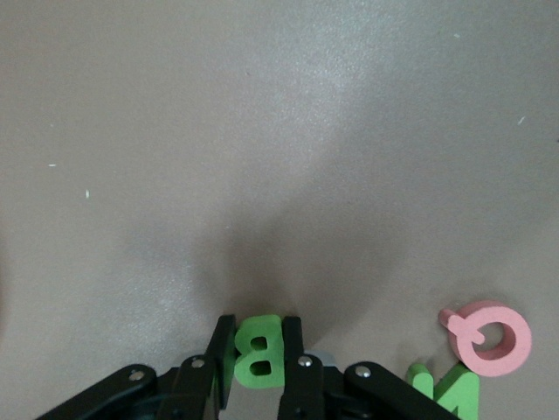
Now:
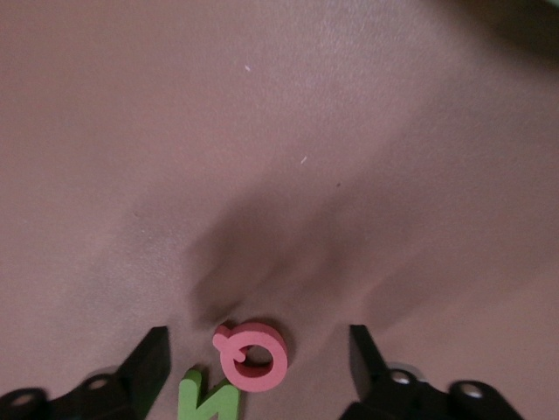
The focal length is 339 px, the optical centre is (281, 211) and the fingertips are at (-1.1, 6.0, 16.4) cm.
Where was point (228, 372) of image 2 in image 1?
[466, 357]
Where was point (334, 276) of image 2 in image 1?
out of view
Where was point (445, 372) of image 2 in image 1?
out of view
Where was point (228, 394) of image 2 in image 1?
[467, 383]
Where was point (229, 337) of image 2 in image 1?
[465, 317]
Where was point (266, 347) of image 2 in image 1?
[507, 323]
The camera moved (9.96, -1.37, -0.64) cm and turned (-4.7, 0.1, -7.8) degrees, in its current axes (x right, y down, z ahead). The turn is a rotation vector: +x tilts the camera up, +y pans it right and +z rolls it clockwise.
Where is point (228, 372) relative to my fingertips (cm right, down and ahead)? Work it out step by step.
Same point in image 1: (466, 357)
Lens distortion: small
Corrected for the turn = (466, 357) rotated by (4.7, -0.1, 7.8) degrees = (440, 348)
Shift in x = 440 − 228 = 212 px
Pixels from centre = 440 − 281 = 159 px
Depth = (focal length × move right − pixels from centre × move ahead) ÷ shift = (339 × 9.96 − 159 × (-0.64)) ÷ 212 = (3376.44 − (-101.76)) ÷ 212 = 3478.2 ÷ 212 = 16.4 cm
Right of the camera = (x − centre x) × depth ÷ focal length = (228 − 281) × 16.4 ÷ 339 = -2.6 cm
Down from the camera = (y − centre y) × depth ÷ focal length = (372 − 211) × 16.4 ÷ 339 = 7.8 cm
Offset = (right, down, depth) − fingertips = (-2.6, 7.8, 16.4) − (-1.1, 6.0, 16.4) = (-1.5, 1.8, 0.0) cm
Would the fingertips close on that exact spot? no
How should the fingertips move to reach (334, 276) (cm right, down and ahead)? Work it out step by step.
Same point in image 1: out of view, so can't triangulate
Depth ≈ 15.7 cm
Right of the camera = (x − centre x) × depth ÷ focal length = (334 − 281) × 15.7 ÷ 339 = 2.5 cm
Down from the camera = (y − centre y) × depth ÷ focal length = (276 − 211) × 15.7 ÷ 339 = 3.0 cm
Offset = (right, down, depth) − fingertips = (2.5, 3.0, 15.7) − (-1.1, 6.0, 16.4) = (3.6, -3.0, -0.7) cm
Would the fingertips close on that exact spot? no
